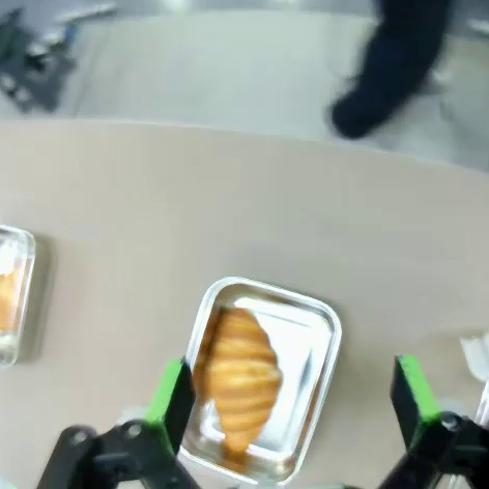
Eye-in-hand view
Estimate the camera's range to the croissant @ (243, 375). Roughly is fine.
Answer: 33 cm
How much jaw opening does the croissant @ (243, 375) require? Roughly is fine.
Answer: 7 cm
